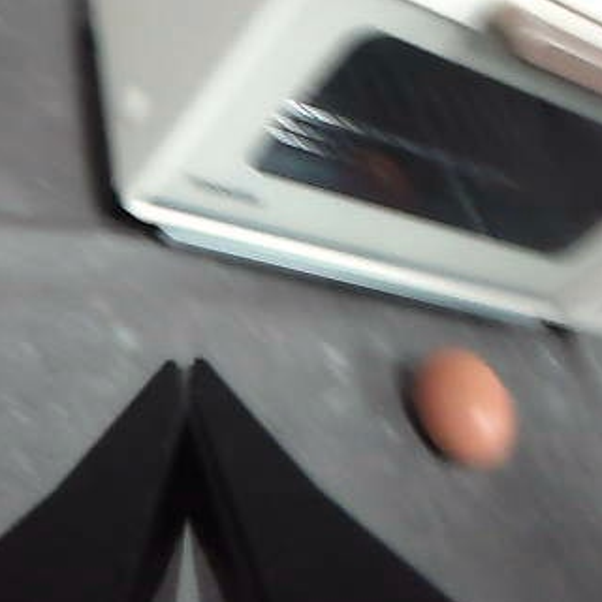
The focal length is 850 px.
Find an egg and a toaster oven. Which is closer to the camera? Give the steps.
Egg: pixel (463, 403), depth: about 42.6 cm
Toaster oven: pixel (463, 34), depth: about 35.0 cm
Comparison: 35.0 < 42.6
Closer to the camera: toaster oven
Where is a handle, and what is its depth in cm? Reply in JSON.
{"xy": [535, 40], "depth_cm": 32.3}
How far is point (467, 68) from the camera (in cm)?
36.8
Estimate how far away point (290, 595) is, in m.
0.067
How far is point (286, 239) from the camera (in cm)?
43.6
